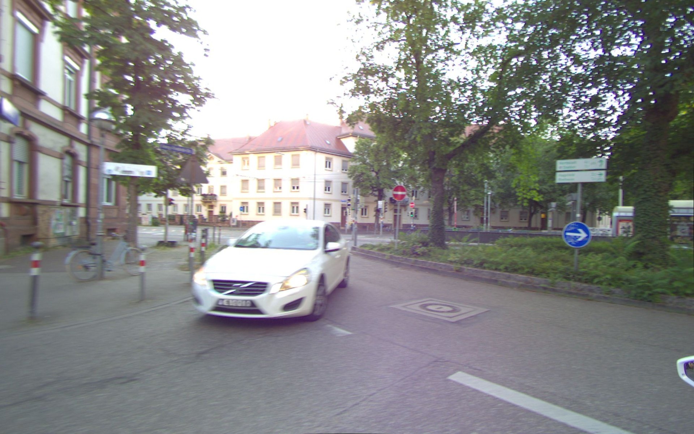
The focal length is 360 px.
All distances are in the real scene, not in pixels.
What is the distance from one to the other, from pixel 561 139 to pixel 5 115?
17514 mm

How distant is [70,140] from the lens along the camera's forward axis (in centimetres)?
1518

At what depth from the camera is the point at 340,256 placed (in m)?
7.20

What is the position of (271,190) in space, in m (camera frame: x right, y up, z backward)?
(-10.54, 3.80, -47.92)

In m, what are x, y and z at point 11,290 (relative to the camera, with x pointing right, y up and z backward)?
(-5.93, -1.20, -6.24)

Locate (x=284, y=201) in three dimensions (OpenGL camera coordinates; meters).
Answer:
(-8.63, 2.34, -47.11)

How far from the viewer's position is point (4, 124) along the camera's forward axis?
11090mm

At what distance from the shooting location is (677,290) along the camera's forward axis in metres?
6.98

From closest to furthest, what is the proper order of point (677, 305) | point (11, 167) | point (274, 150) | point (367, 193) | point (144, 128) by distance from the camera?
point (677, 305)
point (144, 128)
point (11, 167)
point (274, 150)
point (367, 193)

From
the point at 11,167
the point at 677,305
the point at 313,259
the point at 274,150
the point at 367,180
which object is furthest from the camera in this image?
the point at 274,150

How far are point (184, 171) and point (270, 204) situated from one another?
3872 centimetres

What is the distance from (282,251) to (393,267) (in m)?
6.49

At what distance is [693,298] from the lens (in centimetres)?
671

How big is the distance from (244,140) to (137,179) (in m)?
42.7

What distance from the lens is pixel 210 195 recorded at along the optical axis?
5877 cm

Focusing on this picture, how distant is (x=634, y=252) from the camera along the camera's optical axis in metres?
9.09

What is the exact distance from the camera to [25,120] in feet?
39.4

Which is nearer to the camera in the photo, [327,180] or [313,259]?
[313,259]

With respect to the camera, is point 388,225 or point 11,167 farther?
point 388,225

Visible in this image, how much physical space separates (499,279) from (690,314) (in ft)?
11.9

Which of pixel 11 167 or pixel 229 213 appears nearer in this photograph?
pixel 11 167

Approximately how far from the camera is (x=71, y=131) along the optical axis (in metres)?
15.1

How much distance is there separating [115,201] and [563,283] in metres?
20.7
